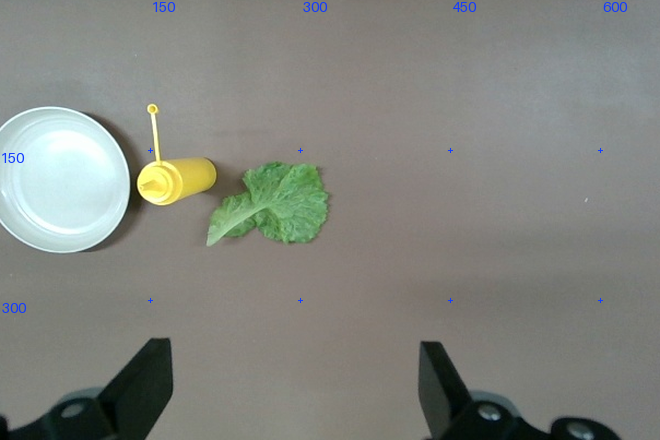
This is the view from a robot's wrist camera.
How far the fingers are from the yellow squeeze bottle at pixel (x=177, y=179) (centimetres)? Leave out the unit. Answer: 32.8
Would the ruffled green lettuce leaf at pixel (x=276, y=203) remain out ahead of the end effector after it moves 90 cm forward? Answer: No.
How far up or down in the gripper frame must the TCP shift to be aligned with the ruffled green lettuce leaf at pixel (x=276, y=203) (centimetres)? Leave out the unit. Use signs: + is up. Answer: +0.4
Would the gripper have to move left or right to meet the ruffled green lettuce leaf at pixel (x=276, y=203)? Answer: left
